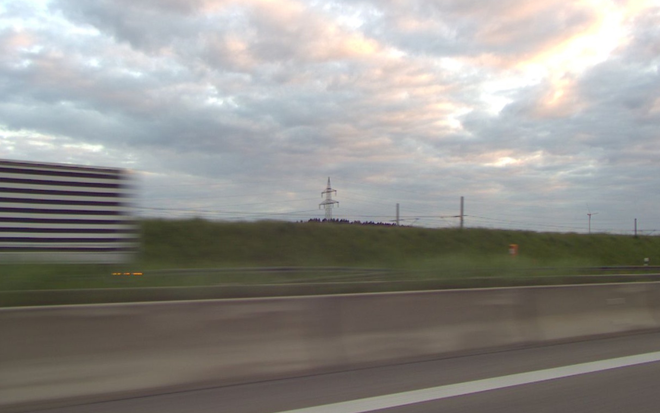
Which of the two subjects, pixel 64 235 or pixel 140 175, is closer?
pixel 64 235

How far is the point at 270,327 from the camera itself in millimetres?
5715

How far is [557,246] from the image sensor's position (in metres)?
46.4

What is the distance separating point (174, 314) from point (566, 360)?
499cm

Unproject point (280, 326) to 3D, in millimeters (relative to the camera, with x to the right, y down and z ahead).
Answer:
(-555, 1265, 5789)

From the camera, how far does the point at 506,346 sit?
7432 millimetres

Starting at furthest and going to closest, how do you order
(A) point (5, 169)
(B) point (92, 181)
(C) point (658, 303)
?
(B) point (92, 181) > (A) point (5, 169) > (C) point (658, 303)

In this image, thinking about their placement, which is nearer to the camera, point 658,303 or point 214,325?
point 214,325

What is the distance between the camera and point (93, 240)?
51.9 ft

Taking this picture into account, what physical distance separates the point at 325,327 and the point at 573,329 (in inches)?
174

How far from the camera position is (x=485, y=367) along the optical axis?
6.41 m

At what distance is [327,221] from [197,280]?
1189 inches

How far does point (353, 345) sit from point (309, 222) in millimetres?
29183

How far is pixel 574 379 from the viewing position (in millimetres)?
6004

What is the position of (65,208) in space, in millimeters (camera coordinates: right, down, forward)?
(-7868, 60, 15552)

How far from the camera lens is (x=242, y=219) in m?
33.0

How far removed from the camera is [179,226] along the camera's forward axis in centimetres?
1736

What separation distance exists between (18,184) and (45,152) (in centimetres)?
114

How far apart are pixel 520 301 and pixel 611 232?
2126 inches

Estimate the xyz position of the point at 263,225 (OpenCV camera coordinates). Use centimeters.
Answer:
(-419, 116, 3292)

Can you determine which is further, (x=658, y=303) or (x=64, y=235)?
(x=64, y=235)

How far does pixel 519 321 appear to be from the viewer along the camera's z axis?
25.7 ft

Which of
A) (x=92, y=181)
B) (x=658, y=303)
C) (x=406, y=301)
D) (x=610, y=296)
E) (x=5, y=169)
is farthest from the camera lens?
(x=92, y=181)
